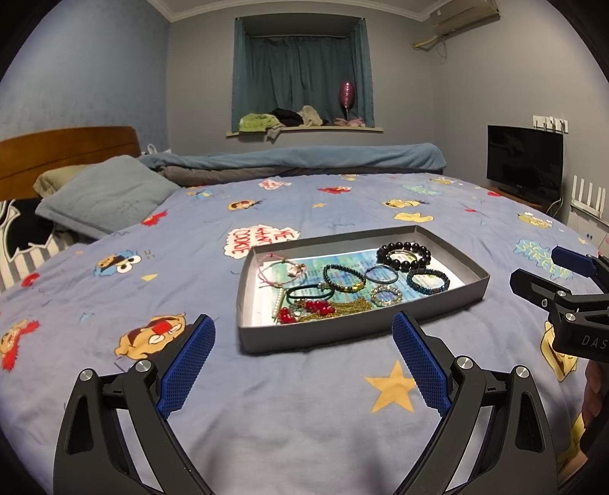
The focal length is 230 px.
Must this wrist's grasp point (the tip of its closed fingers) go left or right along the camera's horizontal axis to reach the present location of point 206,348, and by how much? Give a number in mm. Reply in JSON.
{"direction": "left", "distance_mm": 43}

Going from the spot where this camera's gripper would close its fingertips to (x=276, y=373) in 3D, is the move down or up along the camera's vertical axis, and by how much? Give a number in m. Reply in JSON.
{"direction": "down", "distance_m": 0.071}

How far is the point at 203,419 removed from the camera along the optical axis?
13.4 centimetres

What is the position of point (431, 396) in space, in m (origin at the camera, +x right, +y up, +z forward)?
(0.043, -0.049, 0.060)

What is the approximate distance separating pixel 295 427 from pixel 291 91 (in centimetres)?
307.6

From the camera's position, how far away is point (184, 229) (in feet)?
1.762

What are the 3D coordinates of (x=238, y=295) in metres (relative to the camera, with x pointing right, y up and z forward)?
(-0.072, -0.048, 0.247)

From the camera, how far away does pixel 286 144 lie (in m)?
2.180

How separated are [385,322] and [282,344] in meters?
0.100

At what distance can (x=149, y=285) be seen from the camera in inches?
12.43

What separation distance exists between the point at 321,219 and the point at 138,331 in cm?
44.4

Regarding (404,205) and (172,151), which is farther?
(172,151)

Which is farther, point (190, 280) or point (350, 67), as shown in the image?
point (350, 67)

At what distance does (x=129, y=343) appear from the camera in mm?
190

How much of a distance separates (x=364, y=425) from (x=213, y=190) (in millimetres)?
973

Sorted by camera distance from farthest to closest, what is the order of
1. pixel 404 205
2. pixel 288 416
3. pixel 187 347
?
pixel 404 205 > pixel 288 416 > pixel 187 347

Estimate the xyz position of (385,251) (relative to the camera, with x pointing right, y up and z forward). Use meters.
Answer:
(0.128, 0.000, 0.357)

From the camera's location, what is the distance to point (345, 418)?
0.142 m

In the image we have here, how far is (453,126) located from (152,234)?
8.401 feet

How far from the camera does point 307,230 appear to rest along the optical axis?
1.616 ft

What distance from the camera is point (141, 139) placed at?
1.428 meters

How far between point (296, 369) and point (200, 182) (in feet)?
3.840

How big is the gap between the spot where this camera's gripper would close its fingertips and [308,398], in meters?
0.086

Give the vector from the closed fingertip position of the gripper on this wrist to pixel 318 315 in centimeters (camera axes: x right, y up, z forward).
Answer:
(1.6, -3.5, 12.1)

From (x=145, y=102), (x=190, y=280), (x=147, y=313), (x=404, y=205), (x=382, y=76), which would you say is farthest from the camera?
(x=382, y=76)

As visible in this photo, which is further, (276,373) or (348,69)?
(348,69)

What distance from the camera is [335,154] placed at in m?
1.201
